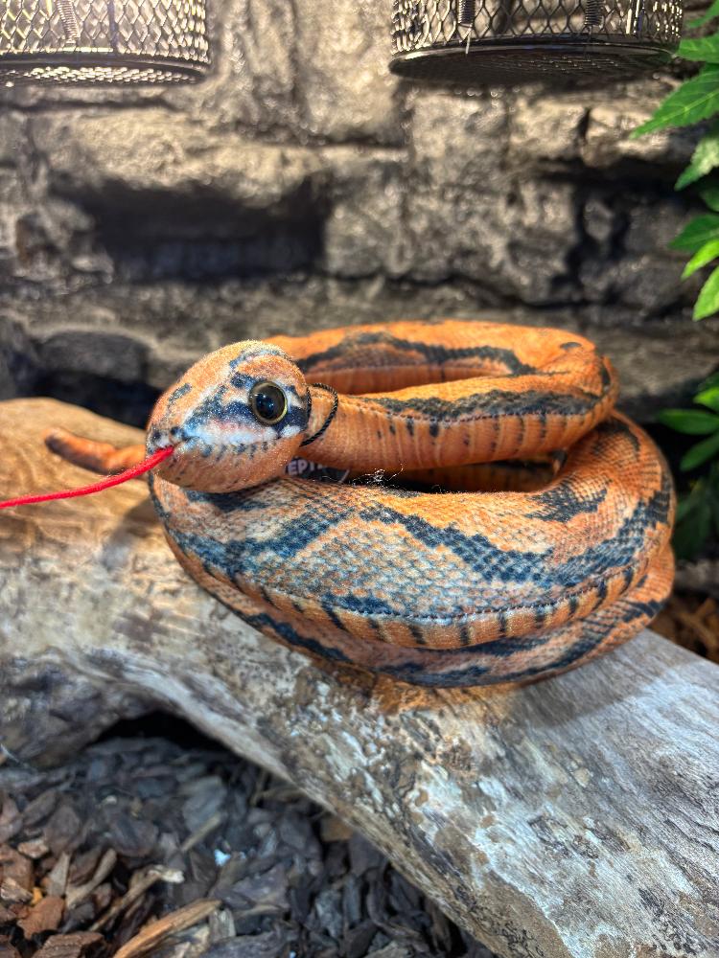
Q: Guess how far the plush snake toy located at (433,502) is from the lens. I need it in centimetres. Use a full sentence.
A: From where the picture was taken, the plush snake toy located at (433,502) is about 53.6 cm away.
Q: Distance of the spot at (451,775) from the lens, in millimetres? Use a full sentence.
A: The spot at (451,775) lies at roughly 551 mm from the camera.
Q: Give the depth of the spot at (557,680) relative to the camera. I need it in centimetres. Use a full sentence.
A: From the lens, the spot at (557,680) is about 60.3 cm away.
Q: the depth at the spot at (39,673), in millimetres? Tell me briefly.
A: The spot at (39,673) sits 653 mm from the camera.
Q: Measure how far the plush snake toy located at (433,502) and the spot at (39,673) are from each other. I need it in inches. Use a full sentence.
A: As the crow flies, the plush snake toy located at (433,502) to the spot at (39,673) is 10.4 in.
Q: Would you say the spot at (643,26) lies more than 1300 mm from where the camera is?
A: nope
